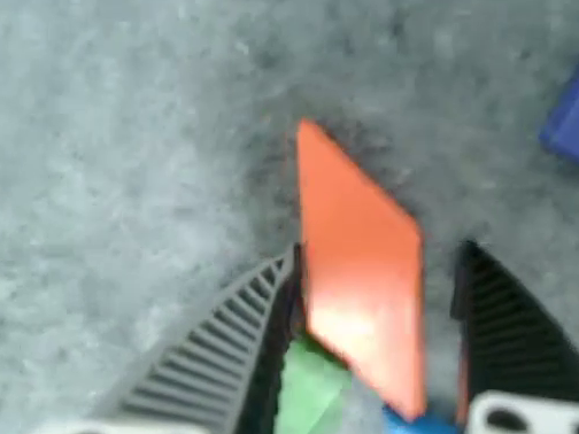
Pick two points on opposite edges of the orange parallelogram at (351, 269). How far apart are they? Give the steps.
Real span ≈ 2.4 cm
Edges: (306, 271), (423, 266)
Span in the image = √((423 − 306)² + (271 − 266)²) = 117 px
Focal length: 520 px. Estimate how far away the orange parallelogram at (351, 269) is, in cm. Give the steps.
Distance from the camera = focal length × real span / span in the image = 520 × 2.4 / 117 = 10.7 cm
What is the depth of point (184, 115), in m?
0.108
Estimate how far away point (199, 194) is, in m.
0.114
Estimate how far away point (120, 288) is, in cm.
12.7
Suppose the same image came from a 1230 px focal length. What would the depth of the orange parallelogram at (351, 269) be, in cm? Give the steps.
Distance from the camera = focal length × real span / span in the image = 1230 × 2.4 / 117 = 25.2 cm
